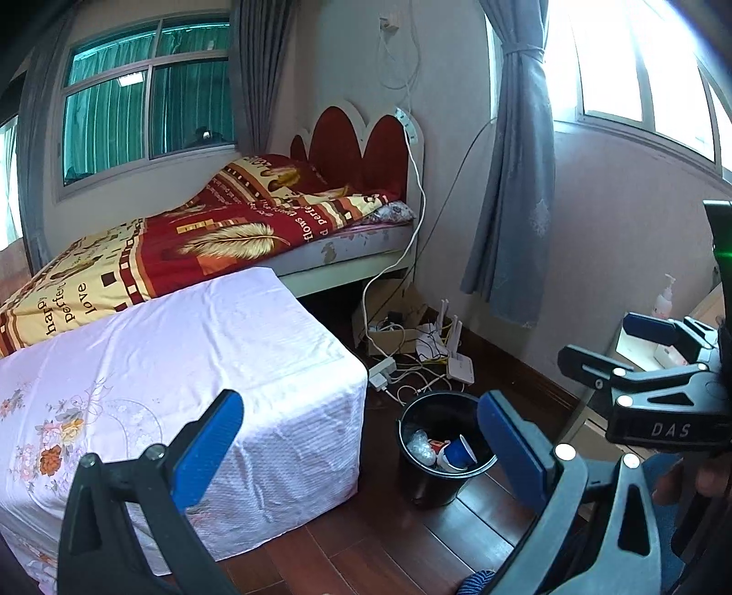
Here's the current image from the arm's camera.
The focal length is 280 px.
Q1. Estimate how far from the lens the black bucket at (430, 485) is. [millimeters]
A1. Around 506mm

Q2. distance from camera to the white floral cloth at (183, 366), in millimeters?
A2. Around 408mm

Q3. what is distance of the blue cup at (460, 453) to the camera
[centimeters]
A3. Around 53.7cm

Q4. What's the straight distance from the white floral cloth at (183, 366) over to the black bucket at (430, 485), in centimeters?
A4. Around 54.3cm

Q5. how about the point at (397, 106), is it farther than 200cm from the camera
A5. No

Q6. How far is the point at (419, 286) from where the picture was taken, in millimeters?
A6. Around 1336mm

